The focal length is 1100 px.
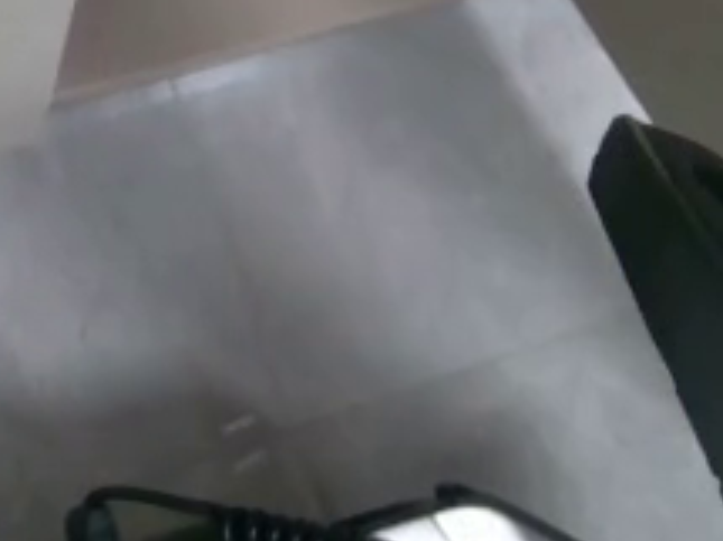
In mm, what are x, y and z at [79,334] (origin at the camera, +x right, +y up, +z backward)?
(-195, -45, -742)

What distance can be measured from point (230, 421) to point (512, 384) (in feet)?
0.718

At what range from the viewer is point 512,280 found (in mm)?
880

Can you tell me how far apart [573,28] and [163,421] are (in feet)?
1.546

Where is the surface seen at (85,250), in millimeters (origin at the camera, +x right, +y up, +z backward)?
(-194, 14, -756)

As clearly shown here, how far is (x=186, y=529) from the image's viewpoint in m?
0.533

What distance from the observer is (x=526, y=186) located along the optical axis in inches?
35.50

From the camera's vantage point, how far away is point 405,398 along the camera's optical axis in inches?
32.58

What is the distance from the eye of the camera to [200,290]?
0.784 metres

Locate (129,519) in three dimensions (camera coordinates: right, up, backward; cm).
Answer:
(-11.5, -12.3, -53.8)

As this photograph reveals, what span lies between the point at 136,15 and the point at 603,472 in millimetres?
483

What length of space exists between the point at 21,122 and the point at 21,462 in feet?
0.777

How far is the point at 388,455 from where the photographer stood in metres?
0.813

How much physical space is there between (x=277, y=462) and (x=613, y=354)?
280 millimetres

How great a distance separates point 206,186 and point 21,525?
10.79 inches

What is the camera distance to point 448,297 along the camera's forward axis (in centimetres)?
85.8

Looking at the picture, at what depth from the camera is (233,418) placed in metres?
0.775

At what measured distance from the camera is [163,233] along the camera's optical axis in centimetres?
78.1
